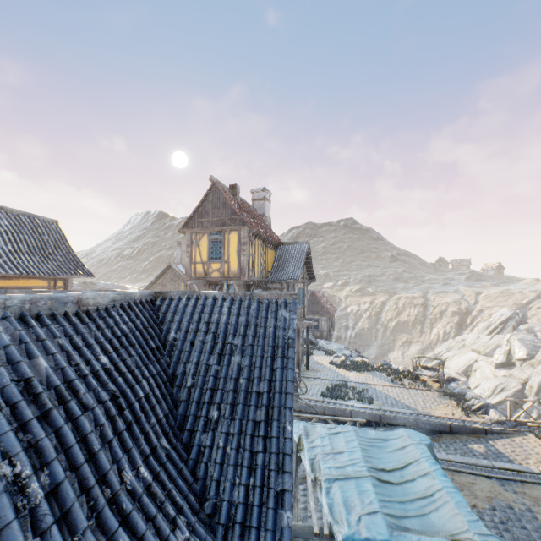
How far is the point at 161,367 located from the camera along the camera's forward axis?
4.56 metres

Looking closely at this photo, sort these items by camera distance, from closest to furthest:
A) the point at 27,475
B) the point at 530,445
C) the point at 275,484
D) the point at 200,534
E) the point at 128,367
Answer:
the point at 27,475 < the point at 200,534 < the point at 275,484 < the point at 128,367 < the point at 530,445

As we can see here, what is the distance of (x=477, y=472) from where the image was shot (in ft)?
31.3

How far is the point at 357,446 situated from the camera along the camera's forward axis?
5859mm

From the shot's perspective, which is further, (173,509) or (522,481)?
(522,481)

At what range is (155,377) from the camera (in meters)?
4.23

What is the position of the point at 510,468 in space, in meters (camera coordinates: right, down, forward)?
(8.61, 7.09, 9.68)

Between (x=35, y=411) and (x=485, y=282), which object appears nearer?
(x=35, y=411)

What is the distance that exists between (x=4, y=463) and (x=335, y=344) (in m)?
29.5

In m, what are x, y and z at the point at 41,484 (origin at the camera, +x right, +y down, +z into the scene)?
(-1.92, 1.80, 2.27)

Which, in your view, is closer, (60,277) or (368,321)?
(60,277)

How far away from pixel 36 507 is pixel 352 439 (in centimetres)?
582

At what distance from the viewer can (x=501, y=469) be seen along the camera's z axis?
9.72 meters

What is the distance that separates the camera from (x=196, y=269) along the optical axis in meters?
16.4

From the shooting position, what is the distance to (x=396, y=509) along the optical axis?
434 cm

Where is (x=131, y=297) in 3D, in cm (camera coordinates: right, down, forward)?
(-260, 50, 505)

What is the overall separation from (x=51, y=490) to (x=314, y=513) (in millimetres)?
3688

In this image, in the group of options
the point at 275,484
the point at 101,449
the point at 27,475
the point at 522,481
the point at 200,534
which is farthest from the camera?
the point at 522,481

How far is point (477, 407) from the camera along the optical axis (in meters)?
14.5

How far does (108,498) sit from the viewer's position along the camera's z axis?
264 centimetres

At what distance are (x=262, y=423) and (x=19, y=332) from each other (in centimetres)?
321

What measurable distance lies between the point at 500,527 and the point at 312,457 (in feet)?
22.0

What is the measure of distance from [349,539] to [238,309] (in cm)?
379
